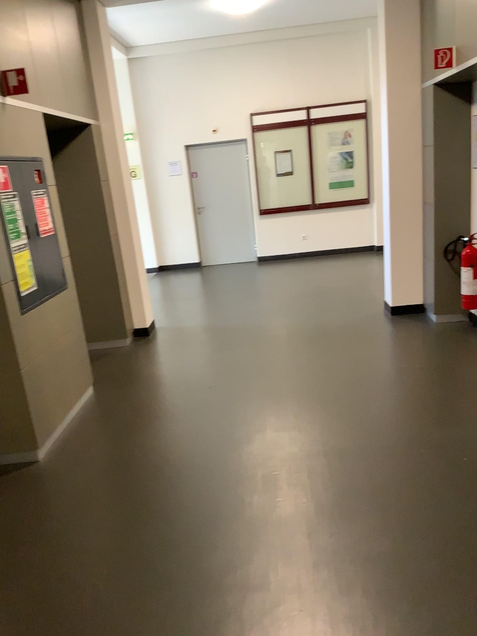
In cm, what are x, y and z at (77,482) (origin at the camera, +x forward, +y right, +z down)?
(290, -88, 94)

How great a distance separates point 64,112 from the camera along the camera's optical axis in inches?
163

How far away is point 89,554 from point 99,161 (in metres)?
3.52

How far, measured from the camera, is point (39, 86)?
3738 mm

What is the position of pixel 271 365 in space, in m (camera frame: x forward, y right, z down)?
(4.32, 0.27, 0.44)

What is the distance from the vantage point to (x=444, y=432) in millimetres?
3008

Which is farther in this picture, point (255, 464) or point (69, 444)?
point (69, 444)

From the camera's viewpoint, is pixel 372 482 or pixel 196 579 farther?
pixel 372 482

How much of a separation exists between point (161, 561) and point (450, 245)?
3.62 m

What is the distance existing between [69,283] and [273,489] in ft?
7.34

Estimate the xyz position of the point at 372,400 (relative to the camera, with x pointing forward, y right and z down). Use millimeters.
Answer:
(3510, 899, 591)

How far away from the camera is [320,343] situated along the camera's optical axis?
15.4ft

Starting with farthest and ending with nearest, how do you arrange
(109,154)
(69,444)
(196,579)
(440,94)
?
(109,154) > (440,94) > (69,444) > (196,579)

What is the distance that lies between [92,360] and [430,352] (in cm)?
292

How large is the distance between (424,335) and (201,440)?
236 centimetres

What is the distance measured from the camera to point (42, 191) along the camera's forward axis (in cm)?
350

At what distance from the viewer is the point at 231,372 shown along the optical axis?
425cm

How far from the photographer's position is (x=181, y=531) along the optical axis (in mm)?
2404

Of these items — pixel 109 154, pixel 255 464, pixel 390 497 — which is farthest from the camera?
pixel 109 154

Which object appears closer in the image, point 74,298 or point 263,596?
point 263,596

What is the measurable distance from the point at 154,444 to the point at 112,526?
75 cm

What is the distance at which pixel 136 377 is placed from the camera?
4336 mm

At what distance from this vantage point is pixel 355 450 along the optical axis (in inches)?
116
